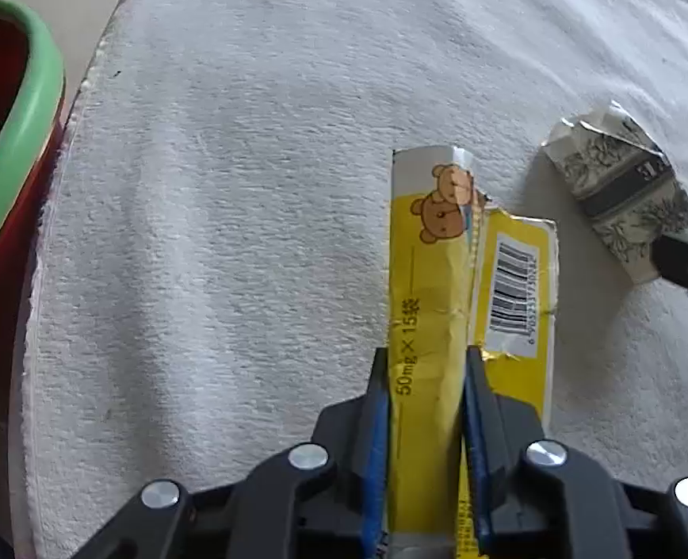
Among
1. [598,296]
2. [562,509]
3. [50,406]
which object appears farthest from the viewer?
[598,296]

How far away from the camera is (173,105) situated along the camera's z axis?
21.8cm

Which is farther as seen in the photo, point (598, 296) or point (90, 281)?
point (598, 296)

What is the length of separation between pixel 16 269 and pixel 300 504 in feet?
0.573

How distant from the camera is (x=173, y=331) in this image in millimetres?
178

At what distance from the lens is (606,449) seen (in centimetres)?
17.7

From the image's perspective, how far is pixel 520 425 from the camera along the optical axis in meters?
0.089

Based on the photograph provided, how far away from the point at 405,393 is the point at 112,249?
0.468ft

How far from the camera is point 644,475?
0.566ft

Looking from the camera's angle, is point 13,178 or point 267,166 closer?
point 13,178

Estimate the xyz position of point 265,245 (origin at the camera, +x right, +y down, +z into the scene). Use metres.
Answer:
(-0.032, -0.014, 0.198)

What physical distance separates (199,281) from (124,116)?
3.80 inches

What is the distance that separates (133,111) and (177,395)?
13.6 centimetres

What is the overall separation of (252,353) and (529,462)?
12.4cm

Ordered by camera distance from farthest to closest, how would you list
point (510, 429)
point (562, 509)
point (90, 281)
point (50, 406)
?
point (90, 281), point (50, 406), point (510, 429), point (562, 509)

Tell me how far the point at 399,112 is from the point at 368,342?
11.9cm

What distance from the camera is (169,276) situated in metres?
0.185

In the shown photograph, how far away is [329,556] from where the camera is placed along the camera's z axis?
0.229 ft

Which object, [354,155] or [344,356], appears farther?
[354,155]

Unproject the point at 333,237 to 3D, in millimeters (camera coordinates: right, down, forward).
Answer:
(-5, -17, 202)

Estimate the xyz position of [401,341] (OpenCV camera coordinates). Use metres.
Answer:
(0.012, 0.014, 0.106)

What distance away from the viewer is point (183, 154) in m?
0.209

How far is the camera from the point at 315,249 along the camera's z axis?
0.654 ft
